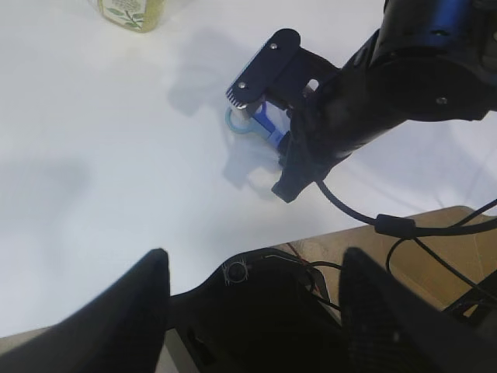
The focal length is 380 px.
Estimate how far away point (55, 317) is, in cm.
33.7
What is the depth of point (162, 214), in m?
0.378
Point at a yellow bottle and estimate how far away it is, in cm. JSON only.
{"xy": [138, 15], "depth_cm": 36.7}
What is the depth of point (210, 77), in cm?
41.6
